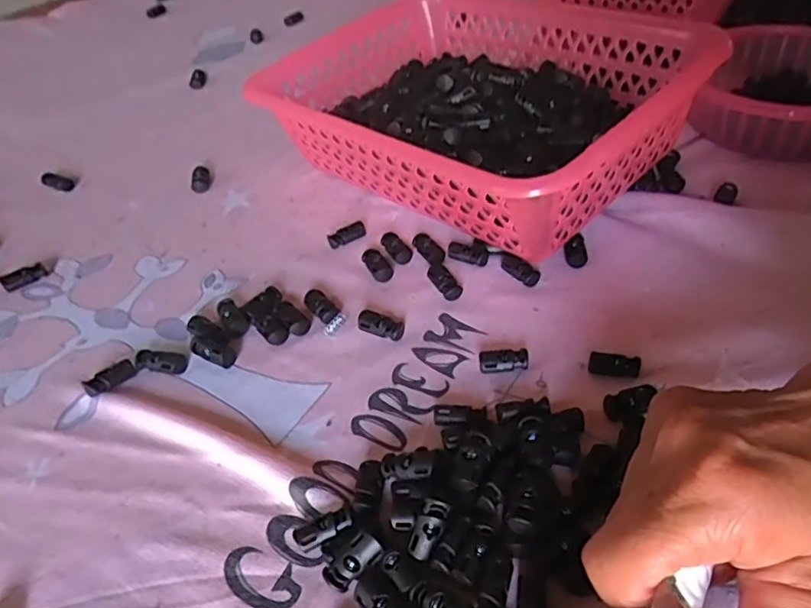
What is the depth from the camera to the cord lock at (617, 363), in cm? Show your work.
Edges: (588, 362), (641, 369)
True size across the line of sight: about 2.9 cm
Apparent size = sqrt((641 - 588)^2 + (369 - 362)^2) = 53 px
Focal length: about 600 px
Distance from the camera = focal length * true size / apparent size = 600 * 2.9 / 53 = 32.8 cm
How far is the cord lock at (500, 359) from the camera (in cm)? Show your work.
Edges: (478, 363), (528, 358)
True size across the line of sight: about 2.8 cm
Apparent size = sqrt((528 - 478)^2 + (363 - 358)^2) = 50 px
Distance from the camera = focal length * true size / apparent size = 600 * 2.8 / 50 = 33.6 cm
